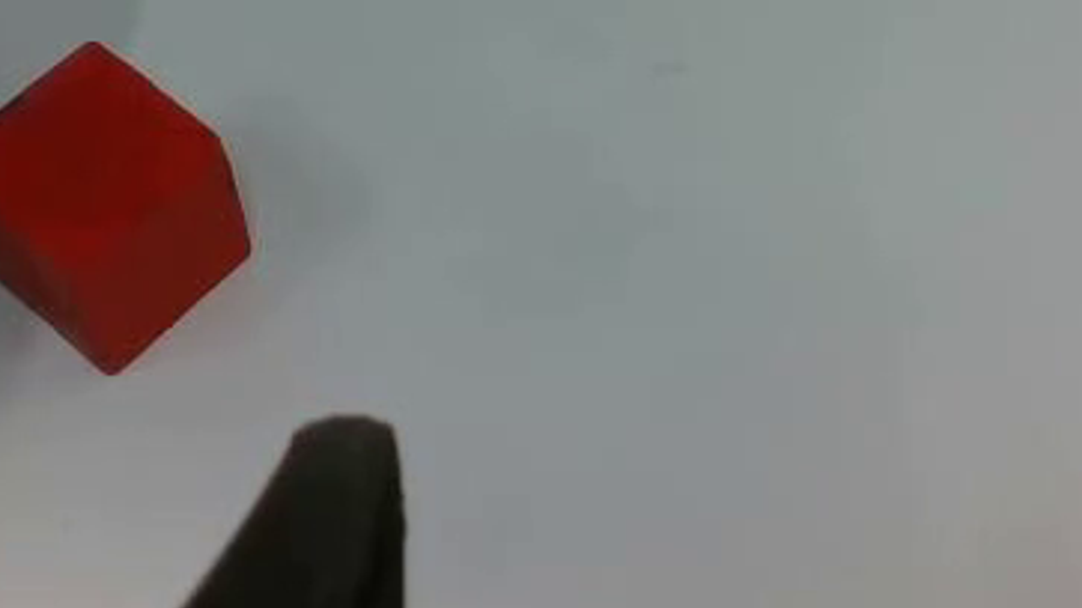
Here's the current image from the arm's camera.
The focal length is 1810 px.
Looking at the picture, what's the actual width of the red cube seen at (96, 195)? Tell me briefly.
The red cube seen at (96, 195): about 6.3 centimeters.
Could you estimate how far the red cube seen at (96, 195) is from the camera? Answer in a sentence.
It's 41.3 centimeters away.
